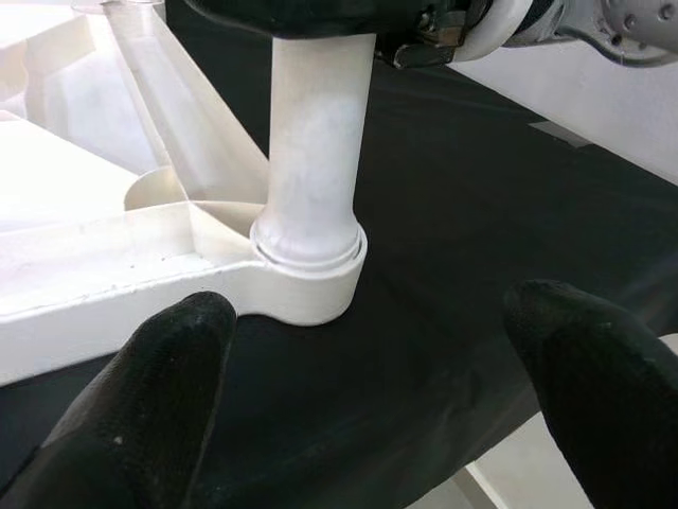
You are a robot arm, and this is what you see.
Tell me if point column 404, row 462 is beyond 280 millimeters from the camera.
Nope

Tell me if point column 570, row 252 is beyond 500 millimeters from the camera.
Nope

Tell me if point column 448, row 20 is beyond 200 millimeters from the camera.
Nope

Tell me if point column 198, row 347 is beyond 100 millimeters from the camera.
Nope

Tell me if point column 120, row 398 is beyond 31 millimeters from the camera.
Yep

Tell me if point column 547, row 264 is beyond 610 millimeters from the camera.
Nope

